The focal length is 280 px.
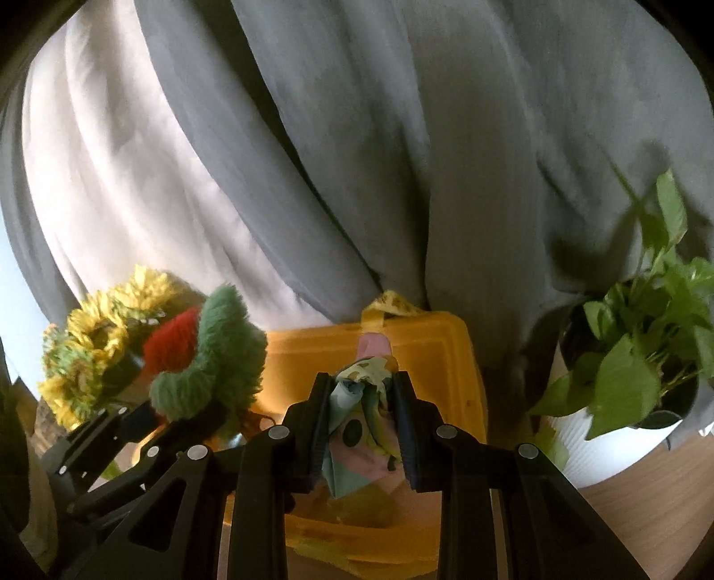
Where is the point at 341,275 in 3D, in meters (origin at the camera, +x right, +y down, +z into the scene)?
(-0.019, -0.031, 0.268)

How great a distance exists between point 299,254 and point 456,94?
19.2 cm

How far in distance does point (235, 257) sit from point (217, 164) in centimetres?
14.1

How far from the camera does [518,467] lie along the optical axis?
0.059 meters

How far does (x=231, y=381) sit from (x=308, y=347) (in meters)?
0.147

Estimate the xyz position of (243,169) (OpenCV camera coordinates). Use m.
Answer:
(-0.097, -0.113, 0.192)

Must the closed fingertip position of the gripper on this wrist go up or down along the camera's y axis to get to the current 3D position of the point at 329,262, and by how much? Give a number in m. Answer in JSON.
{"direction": "up", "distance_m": 0.079}

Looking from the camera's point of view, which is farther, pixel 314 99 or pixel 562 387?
pixel 314 99

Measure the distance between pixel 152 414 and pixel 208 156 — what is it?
0.215 metres

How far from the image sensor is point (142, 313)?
9.44 inches

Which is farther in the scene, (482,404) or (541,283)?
(541,283)

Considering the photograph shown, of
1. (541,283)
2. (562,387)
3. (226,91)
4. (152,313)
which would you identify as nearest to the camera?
(562,387)

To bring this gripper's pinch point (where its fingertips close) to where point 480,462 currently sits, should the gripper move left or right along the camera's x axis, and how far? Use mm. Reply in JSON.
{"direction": "right", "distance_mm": 32}

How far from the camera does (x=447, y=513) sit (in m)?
0.050

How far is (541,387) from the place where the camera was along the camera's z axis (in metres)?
0.278

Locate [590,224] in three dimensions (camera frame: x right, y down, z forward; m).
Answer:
(0.220, -0.080, 0.187)

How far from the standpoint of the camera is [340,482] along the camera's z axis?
9.9 centimetres

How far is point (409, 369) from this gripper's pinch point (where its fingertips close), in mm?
135

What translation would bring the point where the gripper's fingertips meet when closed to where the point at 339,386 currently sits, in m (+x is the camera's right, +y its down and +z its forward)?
(-0.010, -0.005, -0.024)

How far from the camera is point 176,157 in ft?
0.825

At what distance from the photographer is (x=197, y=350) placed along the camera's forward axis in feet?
0.372

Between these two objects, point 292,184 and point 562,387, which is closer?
point 562,387

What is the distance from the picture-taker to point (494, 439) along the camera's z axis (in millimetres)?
256

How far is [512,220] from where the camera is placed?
16.7 cm

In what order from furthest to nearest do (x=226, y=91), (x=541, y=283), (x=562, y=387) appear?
(x=541, y=283) → (x=226, y=91) → (x=562, y=387)

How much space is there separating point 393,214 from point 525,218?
0.367 feet

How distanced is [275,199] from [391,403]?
0.184 meters
